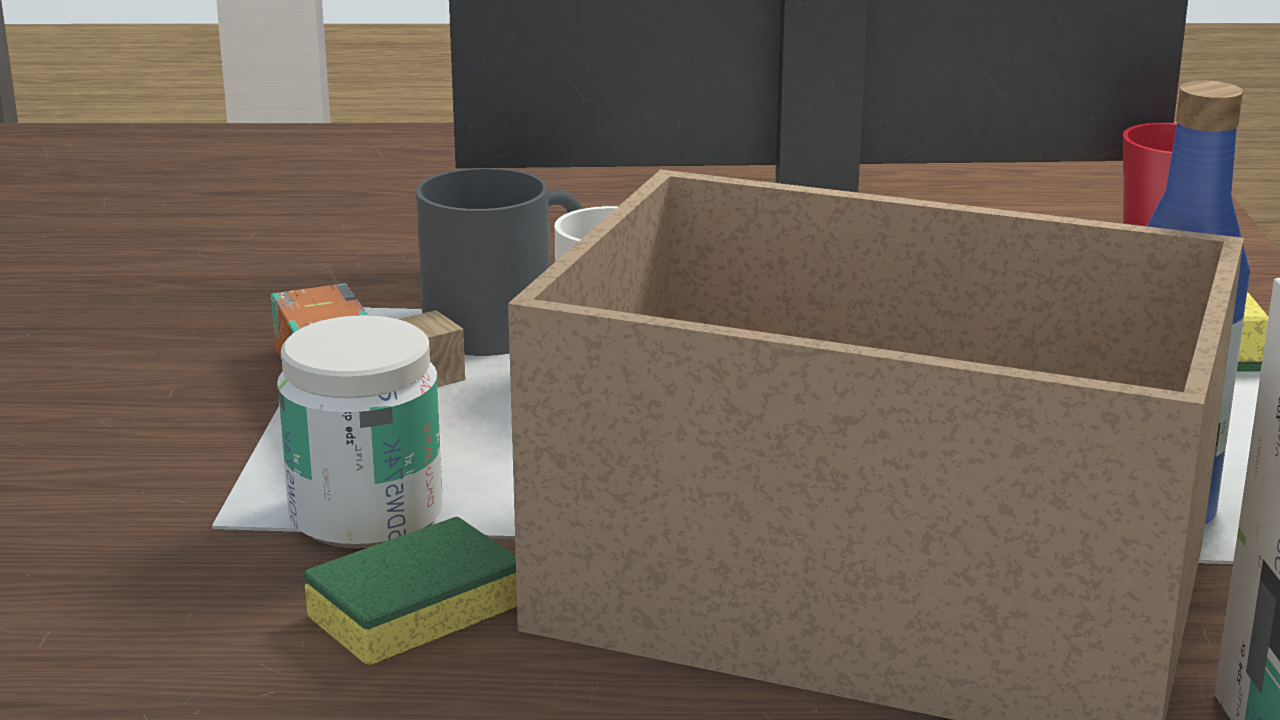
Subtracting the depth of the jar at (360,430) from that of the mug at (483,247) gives 0.228 m.
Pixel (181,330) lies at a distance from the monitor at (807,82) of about 0.447 m.
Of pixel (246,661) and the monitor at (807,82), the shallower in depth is pixel (246,661).
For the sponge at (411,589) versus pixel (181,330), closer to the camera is the sponge at (411,589).
